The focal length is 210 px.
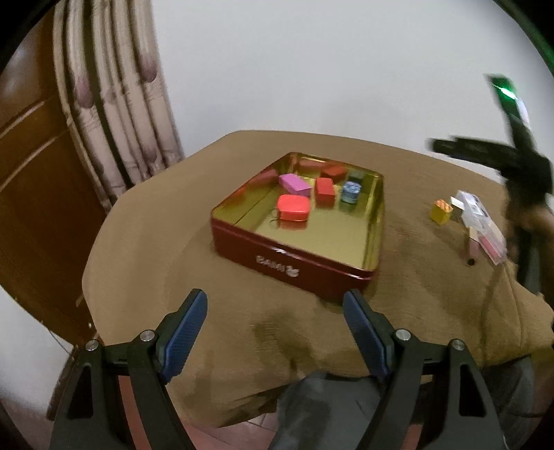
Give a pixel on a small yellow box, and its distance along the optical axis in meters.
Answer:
[441,211], 0.273 meters

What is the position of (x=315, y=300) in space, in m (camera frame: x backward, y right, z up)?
(-0.200, 0.040, -0.065)

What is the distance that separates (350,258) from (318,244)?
0.046m

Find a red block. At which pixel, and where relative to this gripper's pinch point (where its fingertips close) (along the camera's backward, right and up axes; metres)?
(324,189), offset (-0.202, 0.081, 0.108)

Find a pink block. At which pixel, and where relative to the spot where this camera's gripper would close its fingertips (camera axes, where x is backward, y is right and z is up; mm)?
(294,183), offset (-212, 32, 119)

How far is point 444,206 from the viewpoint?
27.4 cm

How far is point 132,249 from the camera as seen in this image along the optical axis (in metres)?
0.262

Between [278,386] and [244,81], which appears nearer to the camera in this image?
[278,386]

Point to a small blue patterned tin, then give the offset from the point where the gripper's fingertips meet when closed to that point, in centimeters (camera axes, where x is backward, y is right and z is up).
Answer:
[351,192], offset (-19.5, 12.5, 10.4)

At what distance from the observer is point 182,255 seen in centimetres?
24.4

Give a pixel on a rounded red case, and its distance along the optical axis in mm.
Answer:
[293, 207], 291 mm

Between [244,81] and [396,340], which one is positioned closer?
[396,340]

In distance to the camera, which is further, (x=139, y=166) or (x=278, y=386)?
(x=139, y=166)

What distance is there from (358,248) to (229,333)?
0.189 meters

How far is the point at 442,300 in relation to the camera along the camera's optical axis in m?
0.192

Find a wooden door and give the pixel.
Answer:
(28, 156)

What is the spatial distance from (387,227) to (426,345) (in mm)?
263

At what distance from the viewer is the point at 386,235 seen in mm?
282

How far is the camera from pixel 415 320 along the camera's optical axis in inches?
7.16

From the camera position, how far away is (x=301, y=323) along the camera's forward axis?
18.6 cm

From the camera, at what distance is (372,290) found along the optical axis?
0.216m

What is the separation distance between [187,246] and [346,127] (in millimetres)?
589

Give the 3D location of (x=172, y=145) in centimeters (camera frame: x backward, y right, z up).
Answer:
(-78.5, -44.6, 39.0)
